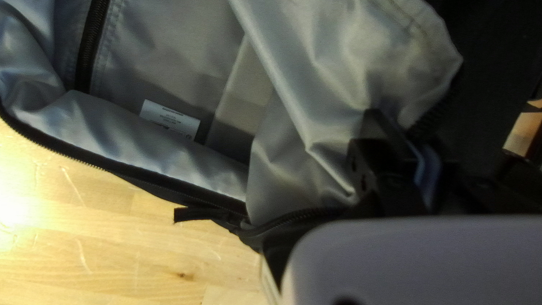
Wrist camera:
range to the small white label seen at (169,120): 29 centimeters.
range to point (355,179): 15 centimeters.
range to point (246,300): 40 centimeters.
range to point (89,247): 34 centimeters.
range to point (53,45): 24 centimeters.
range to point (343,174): 16 centimeters.
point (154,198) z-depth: 34 centimeters.
